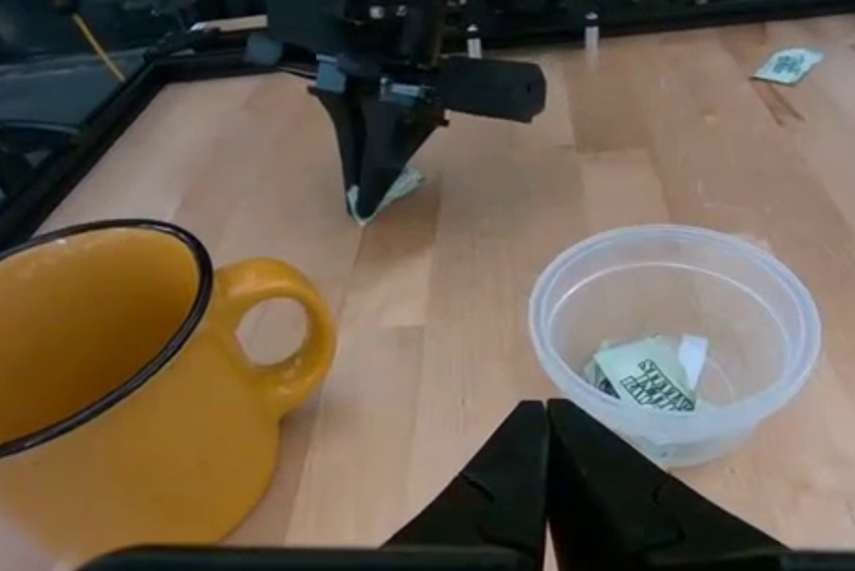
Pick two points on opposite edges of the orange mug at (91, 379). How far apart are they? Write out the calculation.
Real size ≈ 11.5 cm
Edge pixels: (17, 525), (170, 225)
Size in pixels = √((170 - 17)² + (525 - 225)²) = 337 px
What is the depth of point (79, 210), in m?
0.44
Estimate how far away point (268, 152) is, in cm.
47.3
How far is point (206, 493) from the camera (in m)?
0.22
